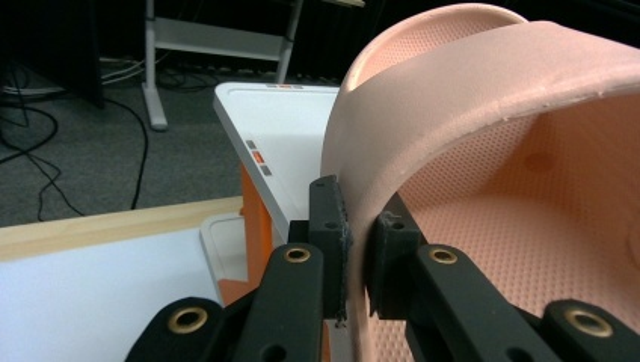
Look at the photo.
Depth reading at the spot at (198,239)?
1.1 feet
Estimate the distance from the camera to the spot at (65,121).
4.6 feet
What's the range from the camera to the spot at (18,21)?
4.2 feet
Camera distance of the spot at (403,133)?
0.3 feet
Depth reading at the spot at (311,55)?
7.6 feet
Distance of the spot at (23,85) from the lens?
4.8 feet
